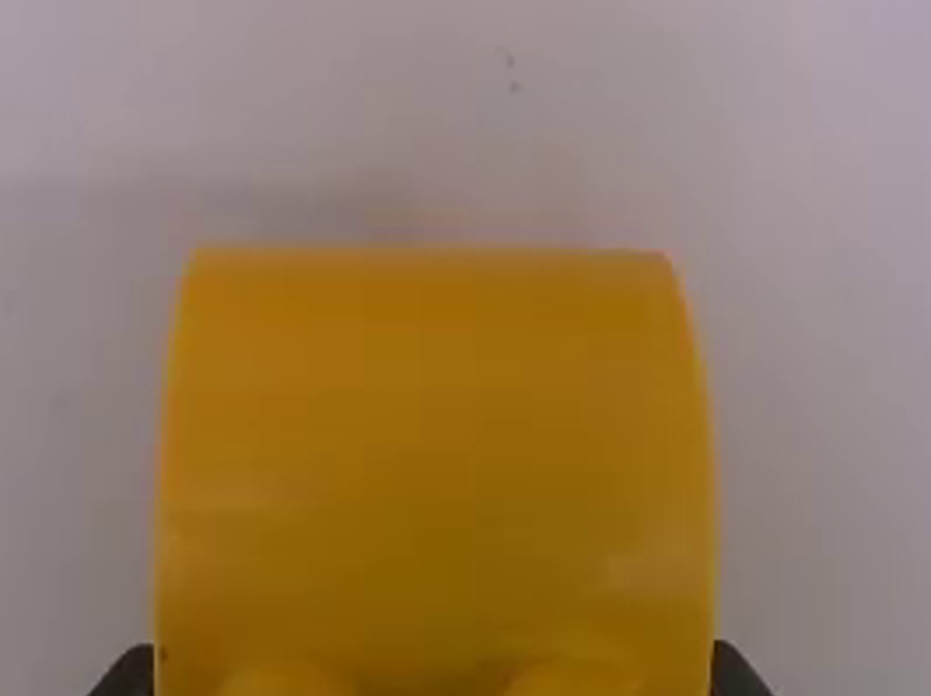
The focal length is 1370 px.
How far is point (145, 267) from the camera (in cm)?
11.5
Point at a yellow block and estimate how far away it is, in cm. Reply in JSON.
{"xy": [439, 589], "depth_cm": 7.7}
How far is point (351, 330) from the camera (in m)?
0.09
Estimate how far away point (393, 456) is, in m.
0.08
